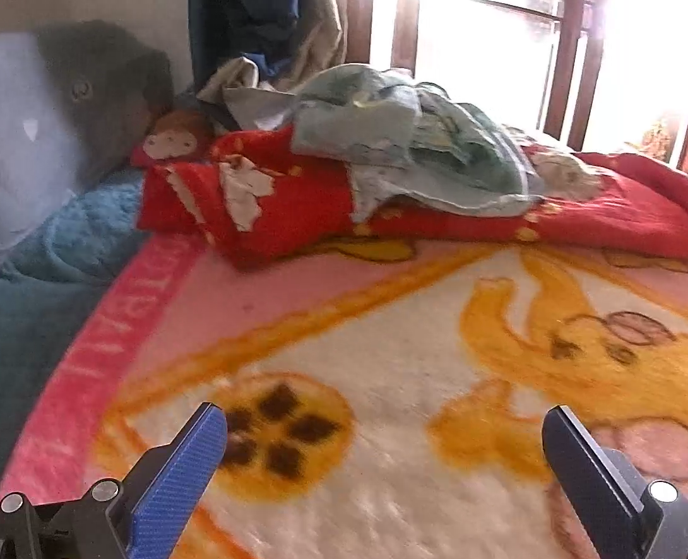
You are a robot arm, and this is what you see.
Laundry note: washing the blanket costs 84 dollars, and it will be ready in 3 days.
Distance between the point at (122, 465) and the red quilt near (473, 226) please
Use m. It's about 0.358 meters.
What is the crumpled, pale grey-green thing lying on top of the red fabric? It is a crumpled piece of cloth, possibly a garment.
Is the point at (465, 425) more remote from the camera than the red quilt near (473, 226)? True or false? False
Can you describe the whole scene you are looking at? You are facing a bed spread with a pink, cream and orange blanket that has a cartoon animal on it. Behind it lies a bunched red blanket with a crumpled pale cloth on top. Bright light comes through a window at the back, and more fabric hangs beside it.
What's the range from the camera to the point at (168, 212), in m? I'd estimate 0.371 meters.
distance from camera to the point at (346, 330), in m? About 0.277 meters from the camera.
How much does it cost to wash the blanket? Washing the blanket costs 84 dollars.
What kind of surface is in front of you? A bed with a patterned blanket
